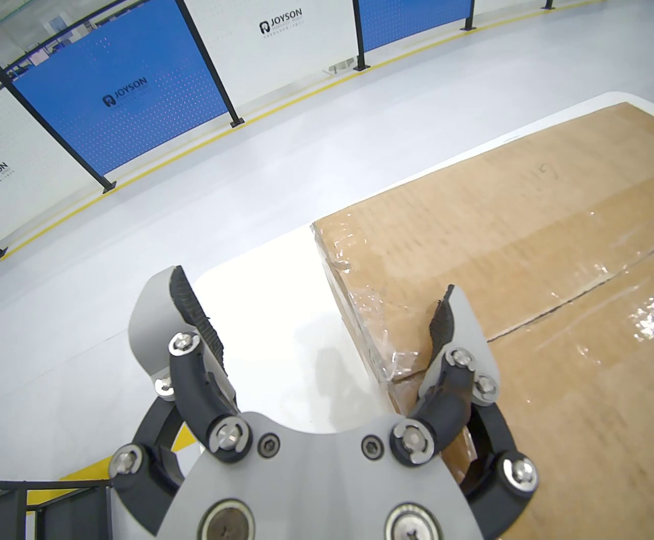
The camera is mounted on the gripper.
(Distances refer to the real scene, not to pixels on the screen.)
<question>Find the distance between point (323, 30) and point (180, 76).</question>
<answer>approximately 4.4 feet</answer>
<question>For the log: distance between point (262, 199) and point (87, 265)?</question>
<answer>approximately 4.3 feet</answer>
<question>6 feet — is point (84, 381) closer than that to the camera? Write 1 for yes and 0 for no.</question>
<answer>1</answer>
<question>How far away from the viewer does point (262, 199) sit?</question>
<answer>approximately 5.2 feet</answer>
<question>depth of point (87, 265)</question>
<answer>approximately 5.3 feet</answer>
